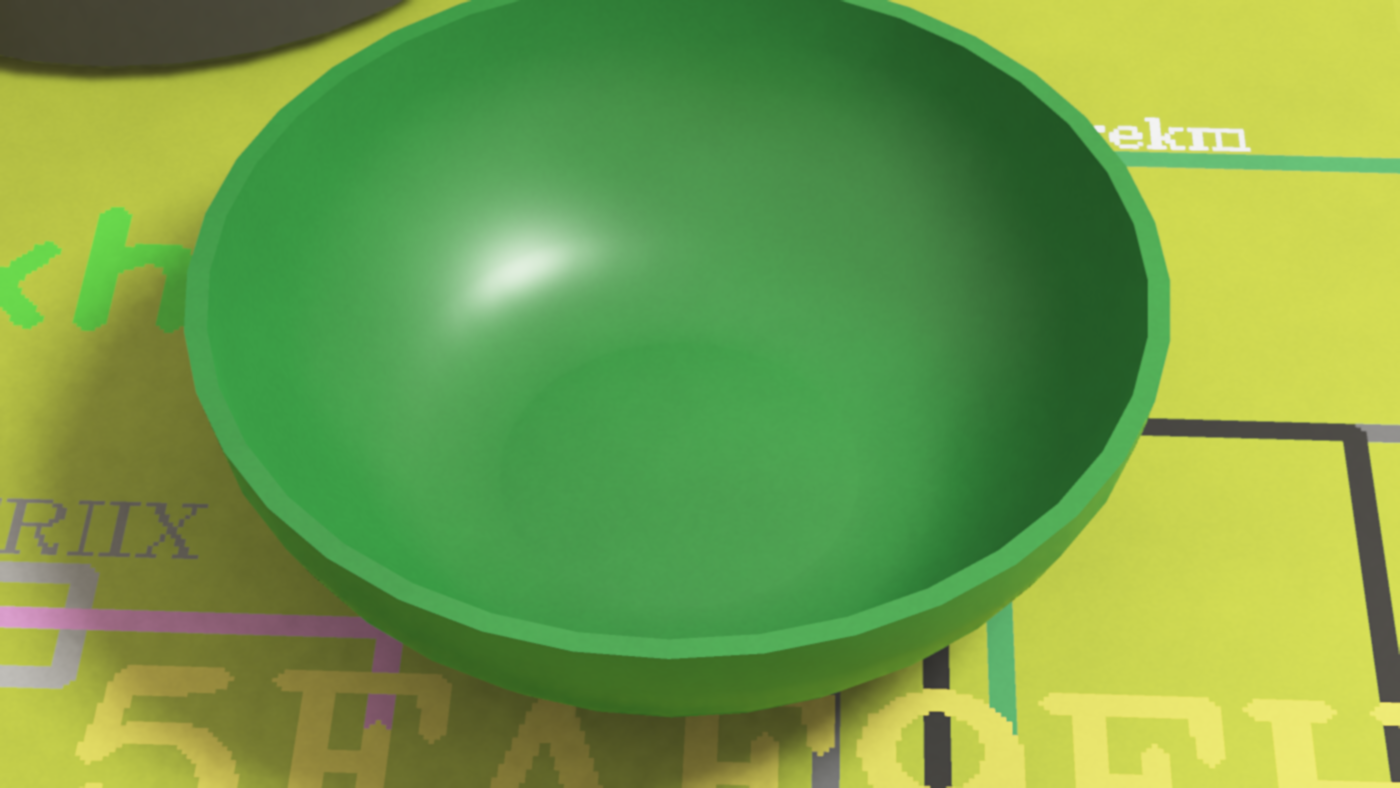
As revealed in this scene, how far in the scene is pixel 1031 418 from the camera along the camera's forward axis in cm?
44.0

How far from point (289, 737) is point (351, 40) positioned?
0.476 feet

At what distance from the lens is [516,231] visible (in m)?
0.469

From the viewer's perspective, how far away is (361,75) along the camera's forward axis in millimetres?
450

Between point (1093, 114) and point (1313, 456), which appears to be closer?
point (1313, 456)

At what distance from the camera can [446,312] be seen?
46.2cm

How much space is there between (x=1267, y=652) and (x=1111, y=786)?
3.3cm

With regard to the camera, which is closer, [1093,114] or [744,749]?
[744,749]

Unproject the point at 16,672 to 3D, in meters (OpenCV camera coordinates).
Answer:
(-0.093, 0.038, 0.427)

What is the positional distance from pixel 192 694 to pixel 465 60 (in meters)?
0.103

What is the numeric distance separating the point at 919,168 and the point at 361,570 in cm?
12.2

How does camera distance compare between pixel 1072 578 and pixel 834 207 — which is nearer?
pixel 1072 578

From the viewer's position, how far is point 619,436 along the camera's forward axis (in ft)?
1.484

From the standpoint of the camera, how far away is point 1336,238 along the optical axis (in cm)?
48.7

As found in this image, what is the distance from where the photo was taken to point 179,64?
0.513 metres

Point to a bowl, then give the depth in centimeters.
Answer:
[678, 341], 46.6 centimeters

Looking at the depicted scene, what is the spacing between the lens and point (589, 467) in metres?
0.448

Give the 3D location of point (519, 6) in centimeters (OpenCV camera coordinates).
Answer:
(-2.7, -5.7, 46.1)
